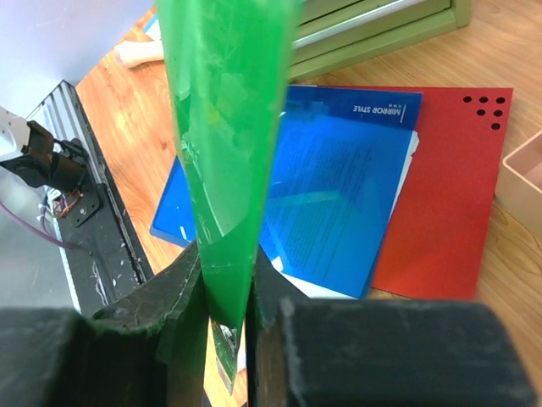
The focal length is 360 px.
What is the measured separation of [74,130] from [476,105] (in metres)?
0.716

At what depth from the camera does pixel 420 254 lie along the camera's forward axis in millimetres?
377

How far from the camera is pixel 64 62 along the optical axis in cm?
79.3

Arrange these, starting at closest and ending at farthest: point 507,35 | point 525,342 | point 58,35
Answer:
point 525,342 < point 507,35 < point 58,35

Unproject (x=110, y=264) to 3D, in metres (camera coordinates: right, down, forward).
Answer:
(-0.260, 0.098, 0.568)

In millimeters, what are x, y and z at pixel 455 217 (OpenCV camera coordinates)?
(182, 14, 375)

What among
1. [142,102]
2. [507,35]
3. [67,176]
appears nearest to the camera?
[507,35]

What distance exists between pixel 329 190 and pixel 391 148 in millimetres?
82

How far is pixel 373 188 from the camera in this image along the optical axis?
41.1 cm

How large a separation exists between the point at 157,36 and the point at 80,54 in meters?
0.264

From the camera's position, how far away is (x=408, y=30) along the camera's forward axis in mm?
465

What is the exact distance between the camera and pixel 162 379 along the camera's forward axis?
58mm

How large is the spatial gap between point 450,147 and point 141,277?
1.467 ft

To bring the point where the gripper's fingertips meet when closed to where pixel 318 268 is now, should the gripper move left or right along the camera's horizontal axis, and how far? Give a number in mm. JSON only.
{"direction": "right", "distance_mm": 69}

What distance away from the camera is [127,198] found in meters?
0.603

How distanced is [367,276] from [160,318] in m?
0.347

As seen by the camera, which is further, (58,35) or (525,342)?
(58,35)

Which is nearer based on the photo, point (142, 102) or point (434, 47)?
point (434, 47)

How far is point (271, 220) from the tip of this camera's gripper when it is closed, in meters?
0.302

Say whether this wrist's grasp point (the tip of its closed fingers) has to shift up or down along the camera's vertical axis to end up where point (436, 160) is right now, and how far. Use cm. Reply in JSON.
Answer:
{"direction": "up", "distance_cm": 6.3}

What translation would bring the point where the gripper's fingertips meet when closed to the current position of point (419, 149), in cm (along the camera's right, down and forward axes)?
(17.9, -7.6, 26.0)

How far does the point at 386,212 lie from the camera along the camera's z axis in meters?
0.400

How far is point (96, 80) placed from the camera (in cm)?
76.2

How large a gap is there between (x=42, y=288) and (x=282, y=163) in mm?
490

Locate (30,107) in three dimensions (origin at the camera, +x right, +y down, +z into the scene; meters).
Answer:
(-0.582, -0.232, 0.825)

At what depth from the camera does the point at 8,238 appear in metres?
0.708
